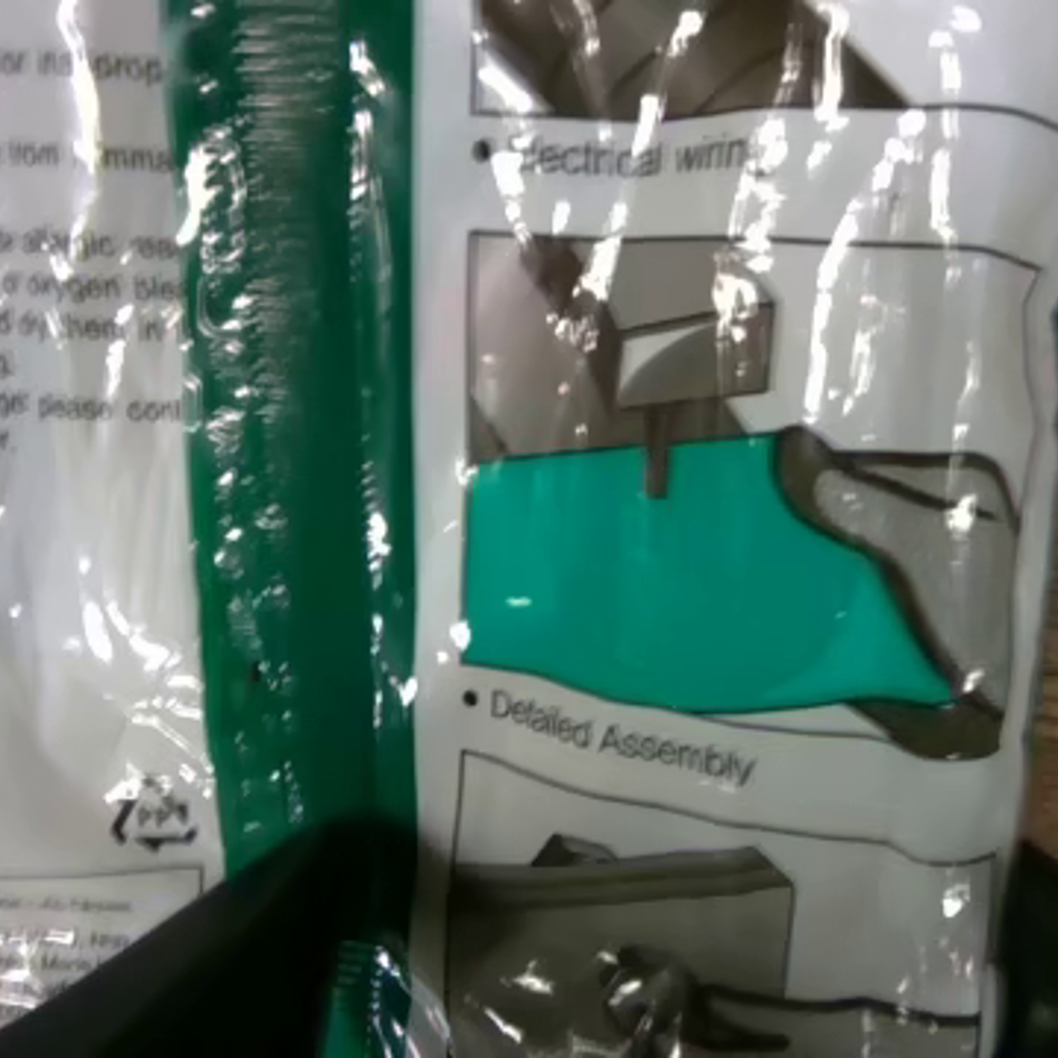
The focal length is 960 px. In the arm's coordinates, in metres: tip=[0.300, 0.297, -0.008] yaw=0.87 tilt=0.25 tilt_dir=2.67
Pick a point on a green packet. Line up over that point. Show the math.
Green packet: pixel (645, 254)
Going straight down, the gripper lands at: (655, 876)
Error right in the picture: about -0.001 m
Error up in the picture: about 0.059 m
Picture right, in the arm's axes = (cos(yaw), sin(yaw)) = (cos(0.87), sin(0.87)) = (0.645, 0.764)
Picture up, in the arm's axes = (-sin(yaw), cos(yaw)) = (-0.764, 0.645)
Move = error right * picture right + error up * picture up = -0.001 * (0.645, 0.764) + 0.059 * (-0.764, 0.645) = (-0.046, 0.037) m
Target = tip + move = (0.300, 0.297) + (-0.046, 0.037) = (0.254, 0.334) m
Distance to move = sqrt((-0.046)^2 + 0.037^2) = 0.059 m
Lined up before moving (within 0.02 m)? 0.059 >= 0.02, so no
